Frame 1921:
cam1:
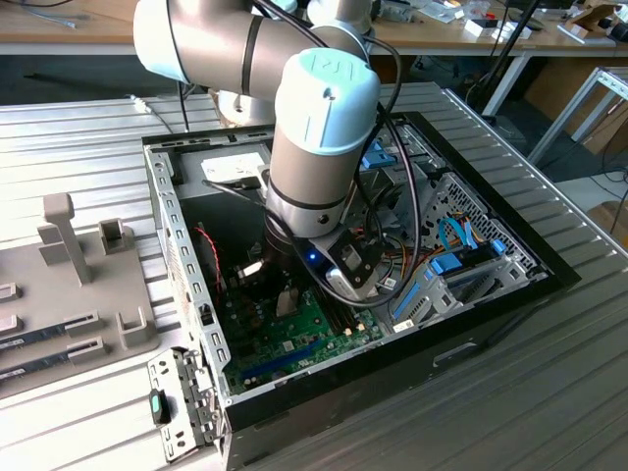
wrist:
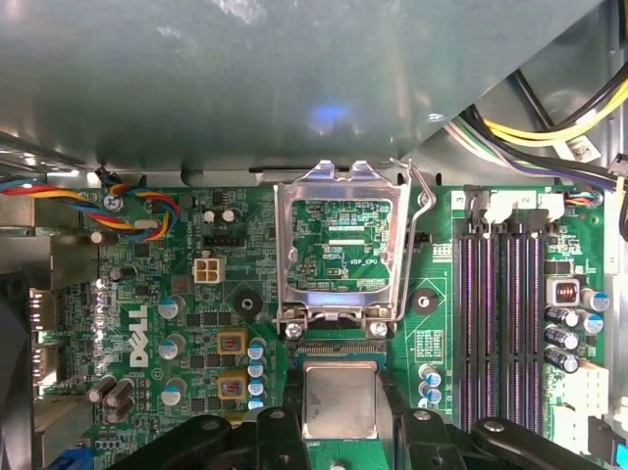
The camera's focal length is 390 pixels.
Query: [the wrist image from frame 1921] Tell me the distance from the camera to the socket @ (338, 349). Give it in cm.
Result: approximately 16.2 cm
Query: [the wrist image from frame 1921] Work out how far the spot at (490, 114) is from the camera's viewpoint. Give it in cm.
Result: approximately 17.7 cm
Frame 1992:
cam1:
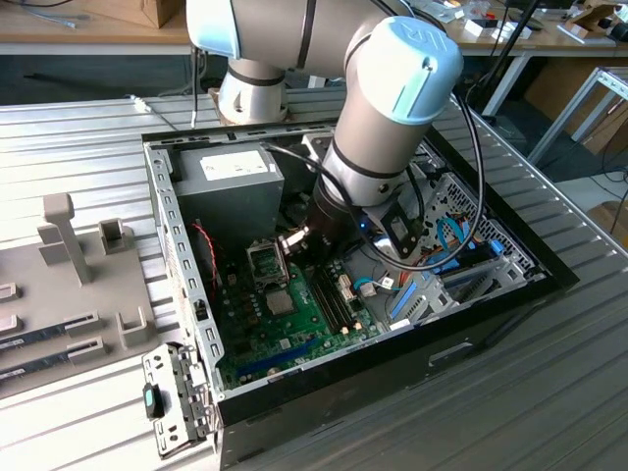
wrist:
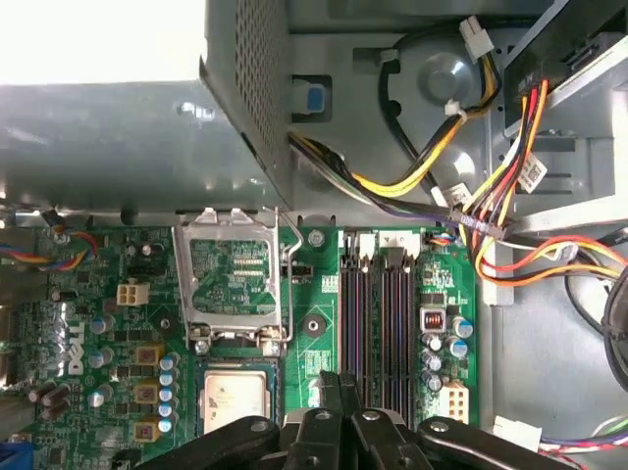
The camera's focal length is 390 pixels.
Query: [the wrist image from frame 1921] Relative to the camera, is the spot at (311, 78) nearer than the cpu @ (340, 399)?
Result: yes
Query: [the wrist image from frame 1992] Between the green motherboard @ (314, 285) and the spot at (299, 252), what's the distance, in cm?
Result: approximately 1.8 cm
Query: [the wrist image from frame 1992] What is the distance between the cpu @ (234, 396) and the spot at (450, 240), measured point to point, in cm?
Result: approximately 12.7 cm
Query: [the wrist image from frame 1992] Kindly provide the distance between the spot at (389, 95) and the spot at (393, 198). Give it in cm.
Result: approximately 5.7 cm
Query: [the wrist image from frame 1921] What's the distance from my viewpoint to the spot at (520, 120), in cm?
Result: approximately 17.7 cm
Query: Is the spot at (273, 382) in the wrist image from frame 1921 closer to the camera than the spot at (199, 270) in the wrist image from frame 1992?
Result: yes
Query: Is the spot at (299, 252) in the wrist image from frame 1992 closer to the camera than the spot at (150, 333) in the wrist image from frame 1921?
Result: no
